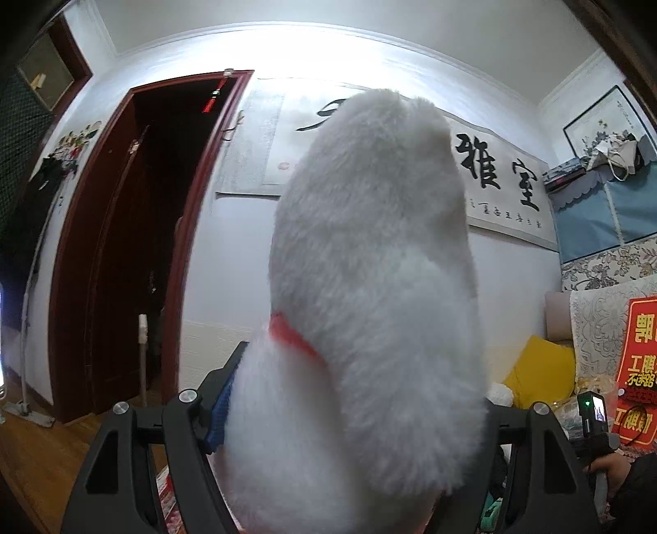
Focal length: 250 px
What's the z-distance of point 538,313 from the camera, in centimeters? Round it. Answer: Estimated at 97 centimeters.
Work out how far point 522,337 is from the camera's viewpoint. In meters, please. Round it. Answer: About 0.94 meters.
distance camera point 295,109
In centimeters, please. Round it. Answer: It's about 96 centimeters away.
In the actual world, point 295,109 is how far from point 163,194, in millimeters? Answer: Best guess: 1349 millimeters.
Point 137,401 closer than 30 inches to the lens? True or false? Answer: False.
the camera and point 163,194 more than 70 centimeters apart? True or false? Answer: True.
